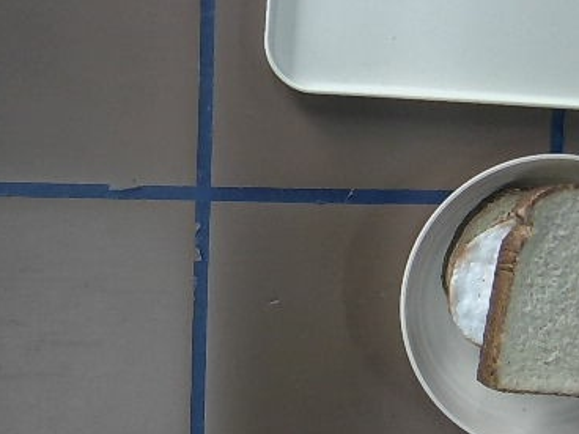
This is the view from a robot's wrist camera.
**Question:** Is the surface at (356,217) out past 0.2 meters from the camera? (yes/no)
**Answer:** Yes

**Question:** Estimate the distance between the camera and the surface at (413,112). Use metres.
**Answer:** 0.512

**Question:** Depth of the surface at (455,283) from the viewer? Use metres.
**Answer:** 0.494

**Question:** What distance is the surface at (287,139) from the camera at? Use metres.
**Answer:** 0.503

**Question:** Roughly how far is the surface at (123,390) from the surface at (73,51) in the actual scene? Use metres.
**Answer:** 0.236

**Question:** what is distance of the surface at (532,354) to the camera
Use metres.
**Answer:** 0.474

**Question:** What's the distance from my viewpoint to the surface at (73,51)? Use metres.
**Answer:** 0.486

